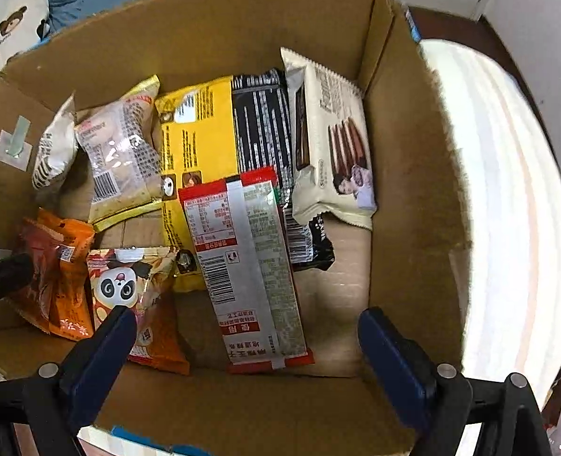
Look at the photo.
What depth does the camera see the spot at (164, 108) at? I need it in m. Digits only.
0.218
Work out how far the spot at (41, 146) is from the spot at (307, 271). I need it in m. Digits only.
0.269
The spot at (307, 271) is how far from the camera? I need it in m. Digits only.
0.223
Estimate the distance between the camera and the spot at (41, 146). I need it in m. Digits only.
0.197
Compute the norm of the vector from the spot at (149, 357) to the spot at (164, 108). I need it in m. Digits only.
0.202
